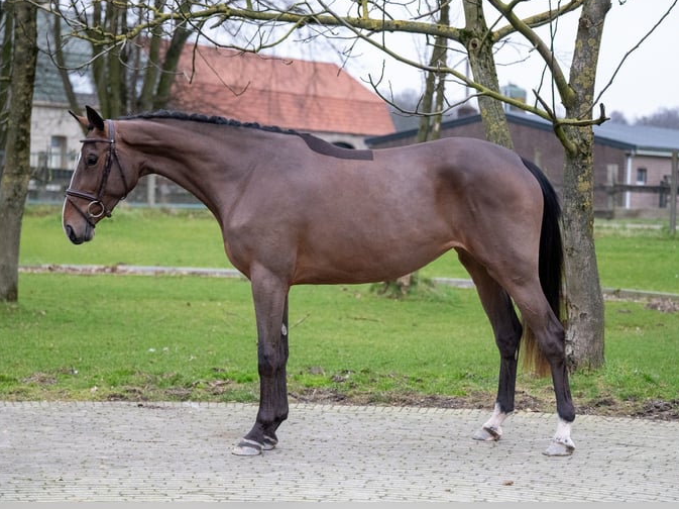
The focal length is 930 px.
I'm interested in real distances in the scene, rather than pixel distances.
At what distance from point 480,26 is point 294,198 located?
3.70 metres

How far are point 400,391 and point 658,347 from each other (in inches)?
145

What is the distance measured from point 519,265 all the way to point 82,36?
176 inches

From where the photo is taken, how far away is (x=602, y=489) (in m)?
5.15

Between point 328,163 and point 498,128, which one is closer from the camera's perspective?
point 328,163

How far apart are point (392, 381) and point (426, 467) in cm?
273

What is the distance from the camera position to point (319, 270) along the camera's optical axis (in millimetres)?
6189

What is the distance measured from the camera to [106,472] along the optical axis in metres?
5.39

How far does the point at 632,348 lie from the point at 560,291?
4.03 m

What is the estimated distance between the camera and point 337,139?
32521mm

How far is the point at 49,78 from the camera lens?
28.0 metres

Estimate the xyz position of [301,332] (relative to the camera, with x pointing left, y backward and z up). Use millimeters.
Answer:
(468, -11384, -955)

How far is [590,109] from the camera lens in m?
6.89

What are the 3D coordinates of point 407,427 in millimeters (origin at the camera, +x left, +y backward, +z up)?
(-491, -6785, -1258)

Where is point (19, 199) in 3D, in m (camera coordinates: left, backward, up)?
(4.05, -11.76, 0.70)

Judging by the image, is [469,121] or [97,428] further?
[469,121]

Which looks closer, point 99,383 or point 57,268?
point 99,383

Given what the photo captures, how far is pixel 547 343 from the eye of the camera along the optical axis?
240 inches

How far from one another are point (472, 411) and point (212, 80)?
2464cm

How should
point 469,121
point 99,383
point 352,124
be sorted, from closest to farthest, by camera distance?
point 99,383 < point 469,121 < point 352,124

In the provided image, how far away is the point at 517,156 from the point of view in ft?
20.7

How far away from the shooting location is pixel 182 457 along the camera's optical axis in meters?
5.77

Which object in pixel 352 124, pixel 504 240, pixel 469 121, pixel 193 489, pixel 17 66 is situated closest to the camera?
pixel 193 489
